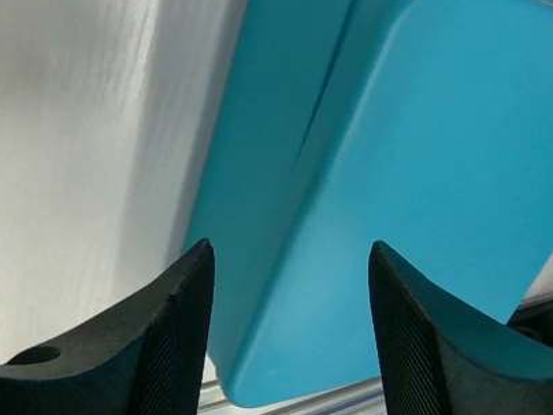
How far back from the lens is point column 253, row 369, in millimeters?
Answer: Looks like 207mm.
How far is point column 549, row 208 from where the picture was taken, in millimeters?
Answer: 249mm or so.
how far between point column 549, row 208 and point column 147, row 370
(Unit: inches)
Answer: Roughly 9in in a straight line.
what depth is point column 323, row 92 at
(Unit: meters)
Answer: 0.16m, roughly.
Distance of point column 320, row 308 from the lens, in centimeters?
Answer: It's about 20cm away.
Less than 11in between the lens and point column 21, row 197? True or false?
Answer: True
